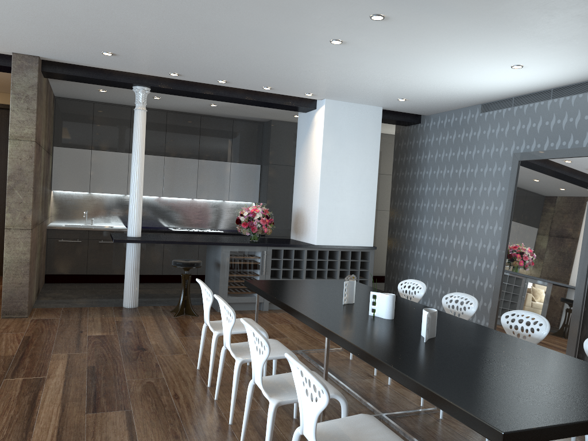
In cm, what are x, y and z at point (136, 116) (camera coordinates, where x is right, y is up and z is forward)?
(-205, 135, 663)

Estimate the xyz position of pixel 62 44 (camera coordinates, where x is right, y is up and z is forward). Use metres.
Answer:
(-2.38, 1.81, 5.24)

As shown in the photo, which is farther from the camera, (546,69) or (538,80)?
(538,80)

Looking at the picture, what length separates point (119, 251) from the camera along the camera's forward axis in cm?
839

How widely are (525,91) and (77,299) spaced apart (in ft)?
20.9

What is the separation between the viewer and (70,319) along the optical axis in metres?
5.93

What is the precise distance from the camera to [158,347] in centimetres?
508

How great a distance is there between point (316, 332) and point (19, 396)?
10.7 ft

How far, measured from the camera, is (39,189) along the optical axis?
256 inches

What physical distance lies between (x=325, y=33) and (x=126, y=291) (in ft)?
13.9

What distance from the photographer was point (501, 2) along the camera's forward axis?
3.53 m

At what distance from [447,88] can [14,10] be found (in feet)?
15.0

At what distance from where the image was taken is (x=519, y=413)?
206cm

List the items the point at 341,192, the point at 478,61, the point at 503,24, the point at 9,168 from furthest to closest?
1. the point at 341,192
2. the point at 9,168
3. the point at 478,61
4. the point at 503,24

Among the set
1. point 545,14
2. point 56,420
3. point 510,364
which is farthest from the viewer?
point 545,14

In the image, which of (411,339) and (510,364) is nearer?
(510,364)

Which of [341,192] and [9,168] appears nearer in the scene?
[9,168]

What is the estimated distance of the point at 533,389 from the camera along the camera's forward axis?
236 cm

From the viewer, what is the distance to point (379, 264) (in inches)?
403

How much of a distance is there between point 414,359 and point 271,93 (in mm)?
5178

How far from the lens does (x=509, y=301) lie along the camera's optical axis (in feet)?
19.7

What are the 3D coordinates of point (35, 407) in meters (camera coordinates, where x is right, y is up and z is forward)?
(-1.78, -1.29, 3.51)

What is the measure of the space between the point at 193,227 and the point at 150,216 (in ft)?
2.63
